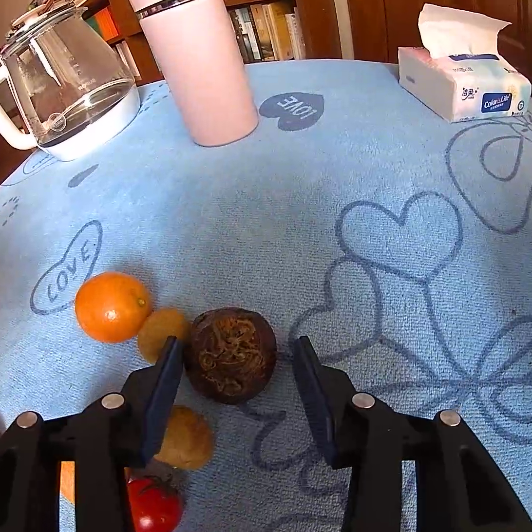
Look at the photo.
<question>Can you tell whether the dark brown round fruit at (x=232, y=351) is broader than 0.02 meters? Write 1 for yes and 0 for no.</question>
<answer>1</answer>
<question>The dark brown round fruit at (x=232, y=351) — depth (m)?</question>
<answer>0.114 meters</answer>
<question>The tangerine at (x=112, y=305) is how far from the camera (m)?</question>
<answer>0.133 meters</answer>
